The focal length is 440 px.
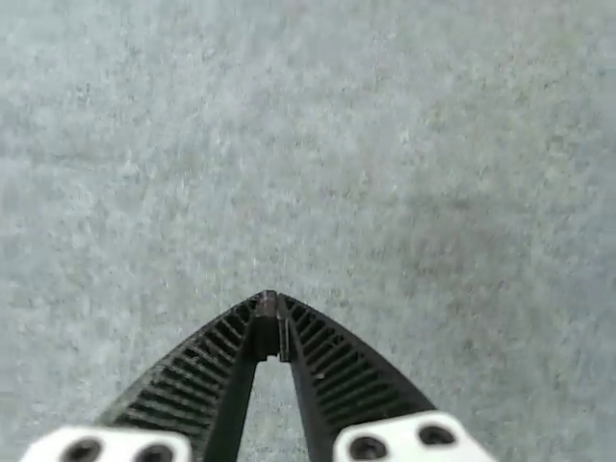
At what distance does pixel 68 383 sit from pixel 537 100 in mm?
360

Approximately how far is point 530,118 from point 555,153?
0.097 feet

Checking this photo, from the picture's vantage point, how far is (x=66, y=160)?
0.288 metres

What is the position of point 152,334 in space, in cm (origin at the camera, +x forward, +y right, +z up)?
(26.8, -8.8, -6.5)

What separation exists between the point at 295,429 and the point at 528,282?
0.175m

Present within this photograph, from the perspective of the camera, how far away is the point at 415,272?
284 mm

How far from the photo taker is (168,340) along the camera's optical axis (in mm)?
267

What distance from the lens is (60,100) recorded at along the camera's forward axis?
0.296 metres

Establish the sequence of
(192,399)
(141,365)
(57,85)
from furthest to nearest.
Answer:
(57,85) > (141,365) > (192,399)

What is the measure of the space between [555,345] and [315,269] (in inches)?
6.27

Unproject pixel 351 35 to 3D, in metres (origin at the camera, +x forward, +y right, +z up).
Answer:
(0.316, 0.039, 0.138)

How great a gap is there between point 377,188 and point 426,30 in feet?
0.413

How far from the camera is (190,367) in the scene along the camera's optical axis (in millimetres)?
94

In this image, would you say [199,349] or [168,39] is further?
[168,39]

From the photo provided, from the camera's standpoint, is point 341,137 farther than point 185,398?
Yes

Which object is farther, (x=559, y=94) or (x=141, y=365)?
(x=559, y=94)

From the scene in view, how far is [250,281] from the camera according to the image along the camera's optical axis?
0.277 meters

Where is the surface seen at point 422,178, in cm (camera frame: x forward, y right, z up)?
(29.7, 8.4, 3.3)

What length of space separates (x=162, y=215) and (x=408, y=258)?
0.162 m

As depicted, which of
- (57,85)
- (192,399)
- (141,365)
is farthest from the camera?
(57,85)

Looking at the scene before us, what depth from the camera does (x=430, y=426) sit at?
75 mm

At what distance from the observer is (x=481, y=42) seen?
0.319 m

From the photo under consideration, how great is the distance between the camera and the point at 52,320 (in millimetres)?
267
